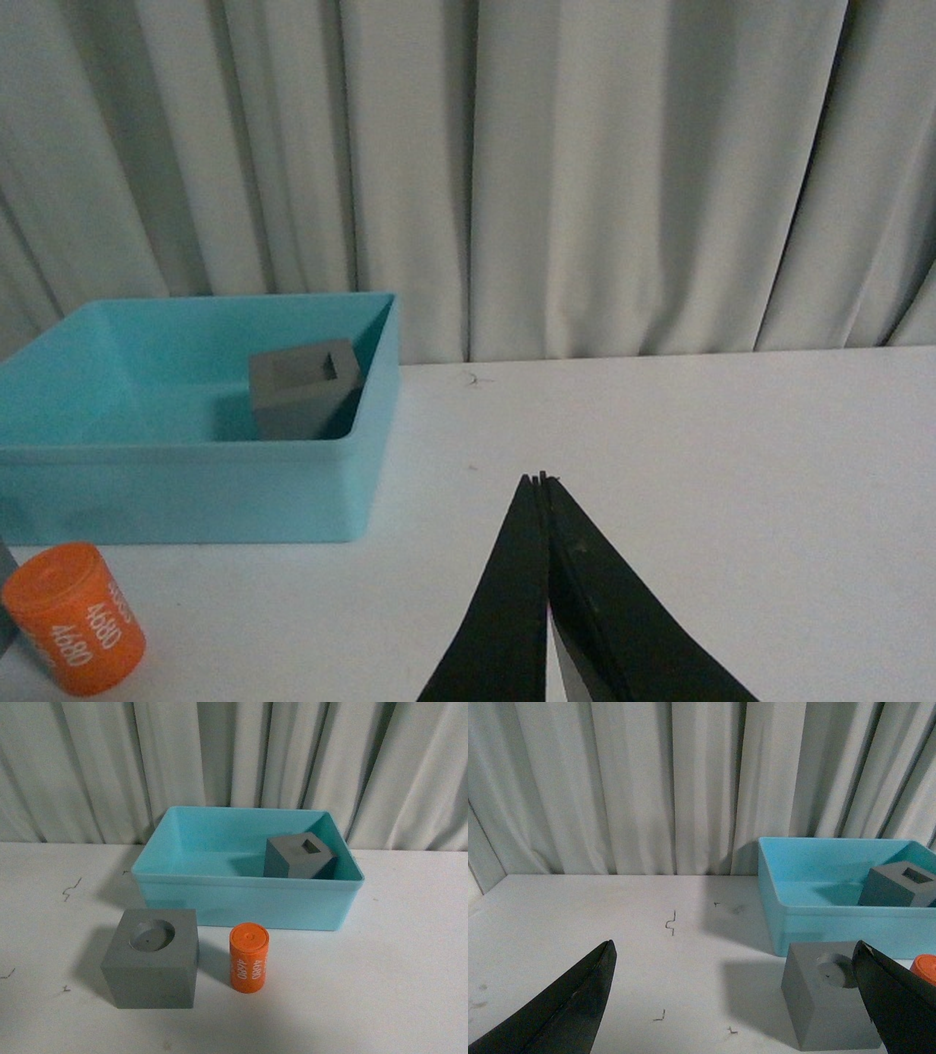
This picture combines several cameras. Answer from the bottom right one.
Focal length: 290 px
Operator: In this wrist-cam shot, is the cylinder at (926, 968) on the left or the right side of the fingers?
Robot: The cylinder at (926, 968)? right.
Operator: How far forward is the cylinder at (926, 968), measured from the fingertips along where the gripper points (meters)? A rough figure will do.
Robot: 0.15 m more.
